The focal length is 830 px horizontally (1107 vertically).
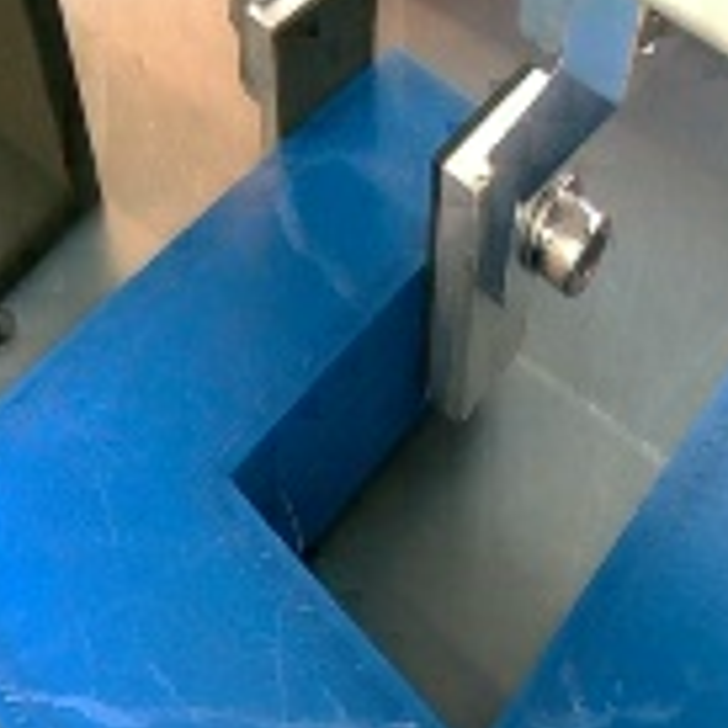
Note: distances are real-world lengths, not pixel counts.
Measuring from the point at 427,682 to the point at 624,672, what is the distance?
0.137 ft

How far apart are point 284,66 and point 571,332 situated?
2.68 inches

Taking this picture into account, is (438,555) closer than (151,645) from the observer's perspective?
No

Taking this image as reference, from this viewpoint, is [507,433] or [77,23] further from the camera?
[77,23]

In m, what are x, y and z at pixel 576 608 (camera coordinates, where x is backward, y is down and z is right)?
(-0.098, 0.022, 0.025)

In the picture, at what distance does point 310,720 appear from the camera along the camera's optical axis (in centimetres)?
9.1

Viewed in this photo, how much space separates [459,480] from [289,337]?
0.146 feet

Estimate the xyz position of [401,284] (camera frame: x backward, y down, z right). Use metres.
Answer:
(-0.122, -0.008, 0.005)

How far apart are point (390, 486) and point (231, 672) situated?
0.057 meters

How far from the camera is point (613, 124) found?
192 millimetres

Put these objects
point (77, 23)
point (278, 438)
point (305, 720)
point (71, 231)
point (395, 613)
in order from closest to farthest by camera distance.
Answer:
point (305, 720)
point (278, 438)
point (395, 613)
point (71, 231)
point (77, 23)

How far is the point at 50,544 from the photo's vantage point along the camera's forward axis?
10.2cm

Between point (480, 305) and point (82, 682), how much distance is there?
6.7 cm

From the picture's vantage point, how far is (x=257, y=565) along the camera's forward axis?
0.100 m

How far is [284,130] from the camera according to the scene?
13.7 centimetres

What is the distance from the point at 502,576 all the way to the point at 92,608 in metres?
0.069

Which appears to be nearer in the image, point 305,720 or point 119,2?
point 305,720

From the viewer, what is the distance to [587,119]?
0.120 metres

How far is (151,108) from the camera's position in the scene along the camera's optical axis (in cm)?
19.0

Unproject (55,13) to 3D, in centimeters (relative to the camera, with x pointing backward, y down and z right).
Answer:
(-14.8, -4.6, -5.4)

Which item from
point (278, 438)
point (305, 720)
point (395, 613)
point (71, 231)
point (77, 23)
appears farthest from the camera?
point (77, 23)

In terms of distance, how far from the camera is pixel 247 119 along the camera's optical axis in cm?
18.9

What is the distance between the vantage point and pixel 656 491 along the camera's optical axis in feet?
0.344
